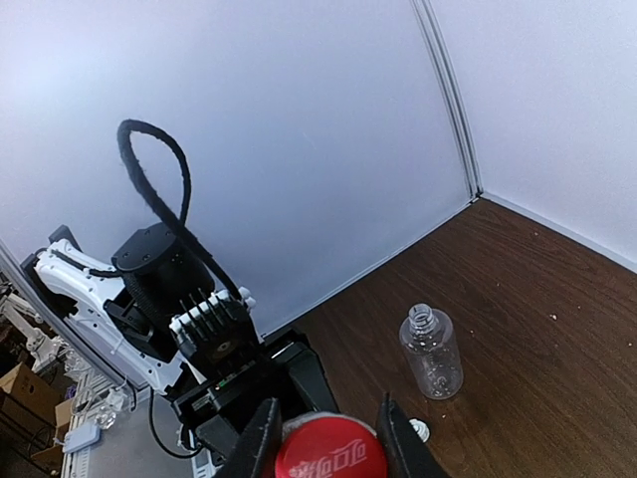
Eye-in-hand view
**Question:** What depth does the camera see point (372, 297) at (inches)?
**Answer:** 26.3

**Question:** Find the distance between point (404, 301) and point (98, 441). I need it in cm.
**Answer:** 79.7

